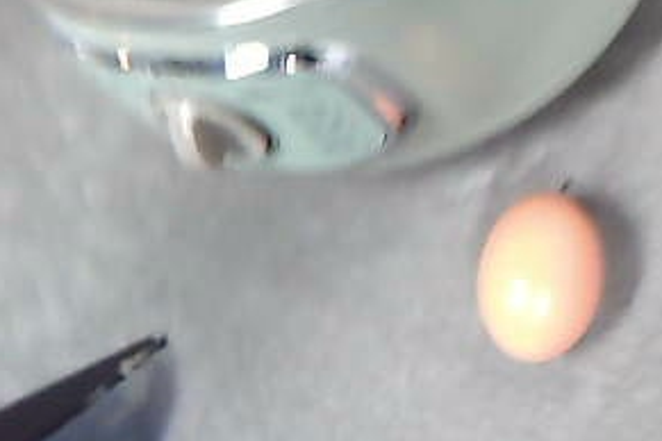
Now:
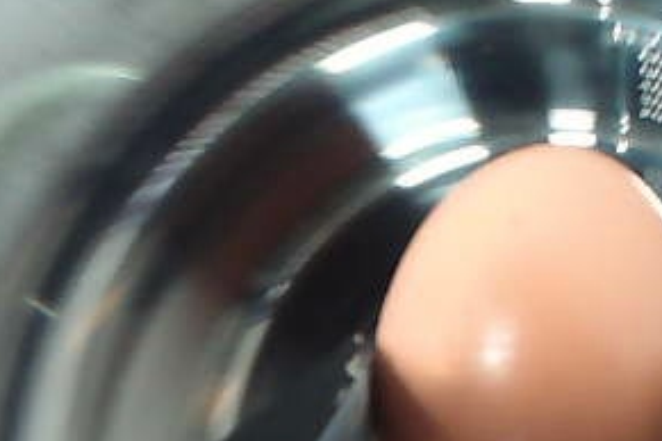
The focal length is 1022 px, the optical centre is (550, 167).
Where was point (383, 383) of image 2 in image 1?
on the gripper
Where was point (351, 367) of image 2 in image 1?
on the gripper
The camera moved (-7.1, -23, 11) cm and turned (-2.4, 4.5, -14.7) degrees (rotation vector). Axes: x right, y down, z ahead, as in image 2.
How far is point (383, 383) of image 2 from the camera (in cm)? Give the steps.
Same point in image 1: it moves with the camera, so can't triangulate
Estimated depth ≈ 12.2 cm
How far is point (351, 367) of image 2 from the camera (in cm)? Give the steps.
Same point in image 1: it moves with the camera, so can't triangulate
Estimated depth ≈ 11.7 cm
